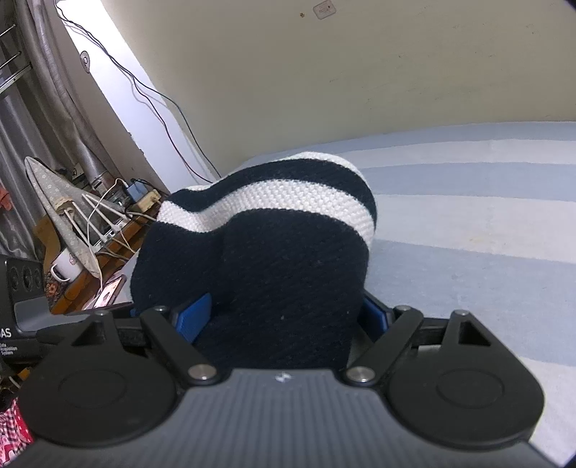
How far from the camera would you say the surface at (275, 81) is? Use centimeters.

47.2 centimeters

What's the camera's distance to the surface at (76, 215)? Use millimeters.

747 millimeters

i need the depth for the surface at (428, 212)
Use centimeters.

20.7 centimeters

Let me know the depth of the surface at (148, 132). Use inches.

29.9 inches

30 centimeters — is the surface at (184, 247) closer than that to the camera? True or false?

True

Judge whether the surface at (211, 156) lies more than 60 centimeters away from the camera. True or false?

True

